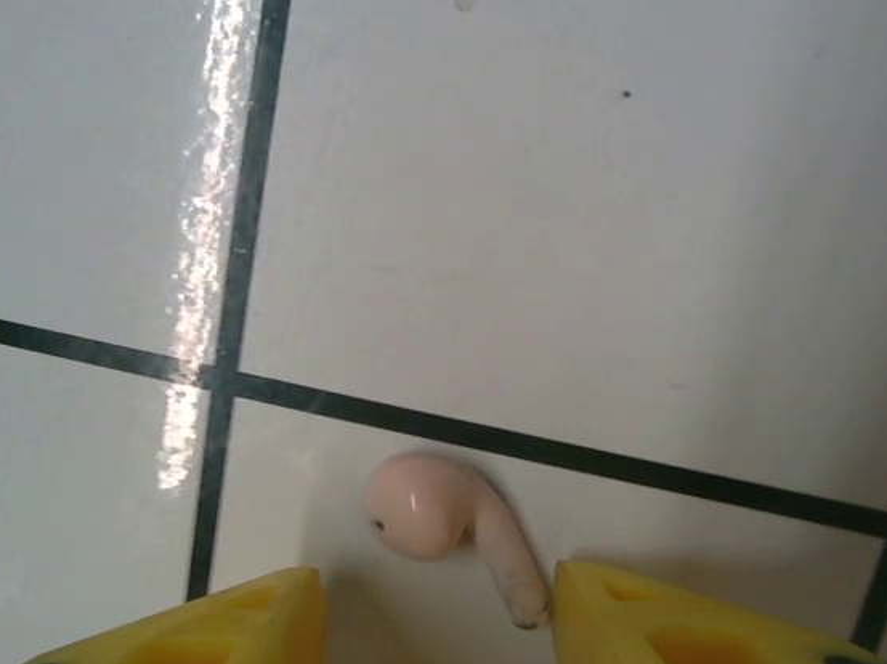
(1) Working leftmost-first in the camera view, which should be grasped before the other, the pale pink earbud at pixel (x=427, y=501) or the white tile at pixel (x=676, y=273)?
Solution: the pale pink earbud
(2) After turning the image a quarter turn counterclockwise, would the white tile at pixel (x=676, y=273) sit above or below the pale pink earbud at pixel (x=427, y=501)?
Solution: above
